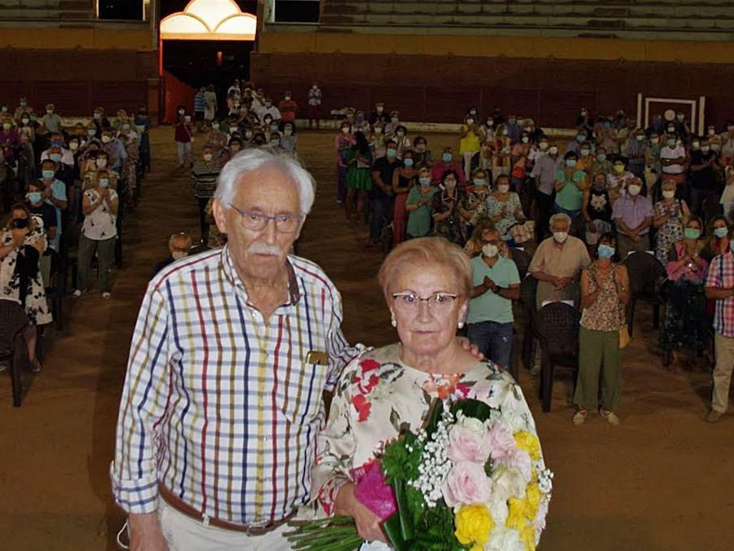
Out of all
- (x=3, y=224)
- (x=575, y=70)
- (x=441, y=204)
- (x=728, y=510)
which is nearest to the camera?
(x=728, y=510)

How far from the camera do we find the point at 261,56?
46.1 meters

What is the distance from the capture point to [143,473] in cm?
433

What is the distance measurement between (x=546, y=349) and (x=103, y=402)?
451 centimetres

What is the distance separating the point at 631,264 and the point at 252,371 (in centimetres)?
1257

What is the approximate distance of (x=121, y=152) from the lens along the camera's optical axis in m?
24.1

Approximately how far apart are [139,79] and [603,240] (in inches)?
1390

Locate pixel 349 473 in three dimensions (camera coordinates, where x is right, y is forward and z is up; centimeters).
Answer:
(-6, 443, -68)

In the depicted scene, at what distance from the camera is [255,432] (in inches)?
176

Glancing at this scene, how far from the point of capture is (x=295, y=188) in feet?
14.7

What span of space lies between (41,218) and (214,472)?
38.1 feet

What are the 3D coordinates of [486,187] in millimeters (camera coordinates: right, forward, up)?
(1677, 18108, 1237)

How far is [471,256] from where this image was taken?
13.1 meters

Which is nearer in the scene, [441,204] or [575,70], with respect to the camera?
[441,204]

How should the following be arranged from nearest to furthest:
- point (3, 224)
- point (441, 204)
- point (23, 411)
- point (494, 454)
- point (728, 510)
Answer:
1. point (494, 454)
2. point (728, 510)
3. point (23, 411)
4. point (441, 204)
5. point (3, 224)

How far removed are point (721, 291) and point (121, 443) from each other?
352 inches

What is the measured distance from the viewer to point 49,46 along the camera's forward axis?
4557 centimetres

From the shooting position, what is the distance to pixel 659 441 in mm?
12145

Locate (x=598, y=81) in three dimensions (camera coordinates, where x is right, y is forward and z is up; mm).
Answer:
(7891, 44177, 6631)

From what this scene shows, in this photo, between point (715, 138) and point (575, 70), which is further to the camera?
point (575, 70)

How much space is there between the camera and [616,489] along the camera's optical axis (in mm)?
10798

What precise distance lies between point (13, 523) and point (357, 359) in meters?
5.94

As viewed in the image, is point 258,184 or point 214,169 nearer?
point 258,184
